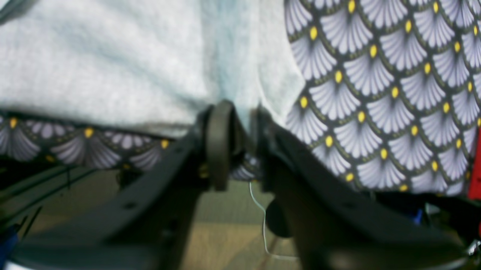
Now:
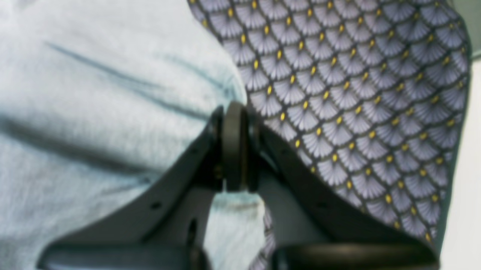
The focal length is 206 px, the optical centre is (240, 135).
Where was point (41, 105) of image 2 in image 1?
out of view
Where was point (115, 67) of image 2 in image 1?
out of view
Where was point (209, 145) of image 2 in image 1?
on the gripper
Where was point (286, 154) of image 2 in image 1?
on the gripper
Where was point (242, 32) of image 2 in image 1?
out of view
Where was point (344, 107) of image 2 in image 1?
out of view
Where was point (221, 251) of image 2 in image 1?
out of view
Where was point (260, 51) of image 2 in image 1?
out of view
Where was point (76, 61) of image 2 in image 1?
out of view
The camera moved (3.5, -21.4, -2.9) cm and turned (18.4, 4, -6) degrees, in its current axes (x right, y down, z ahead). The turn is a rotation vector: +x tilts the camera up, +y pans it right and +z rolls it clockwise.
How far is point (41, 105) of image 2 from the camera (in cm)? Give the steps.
Match in image 1: out of view, so can't triangulate
Depth ≈ 14.2 cm
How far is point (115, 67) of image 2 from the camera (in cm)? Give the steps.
Match in image 1: out of view, so can't triangulate
Depth ≈ 15.6 cm
